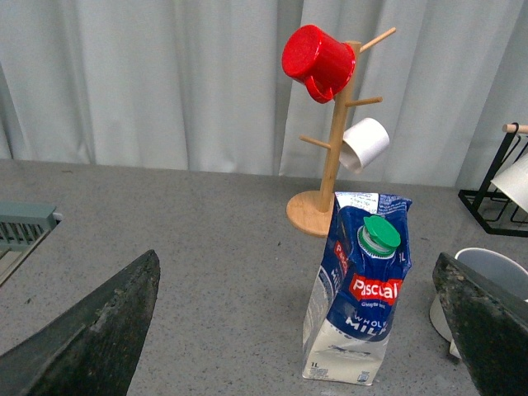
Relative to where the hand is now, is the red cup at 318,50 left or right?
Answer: right
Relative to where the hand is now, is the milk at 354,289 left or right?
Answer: right
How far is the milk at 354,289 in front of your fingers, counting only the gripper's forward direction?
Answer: 4.2 in
